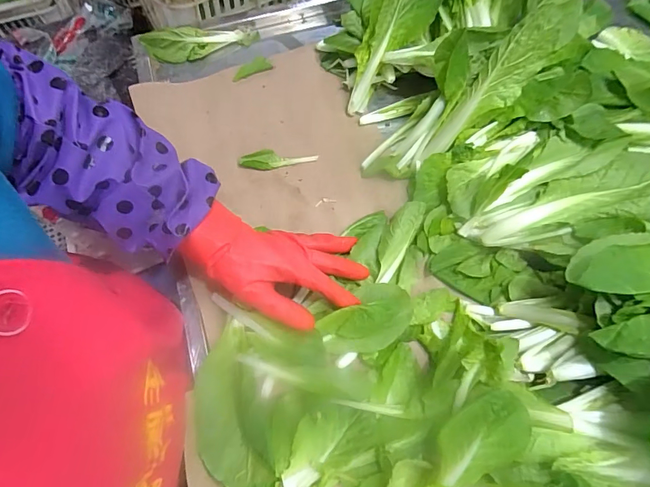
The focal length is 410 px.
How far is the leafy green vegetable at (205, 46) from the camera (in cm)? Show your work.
Opposite edges: (141, 46), (258, 34)
Real size ≈ 16.8 cm
Size in pixels = √((258 − 141)² + (46 − 34)²) = 118 px
Depth = focal length × real size ÷ size in pixels = 410 × 16.8 ÷ 118 = 58.4 cm
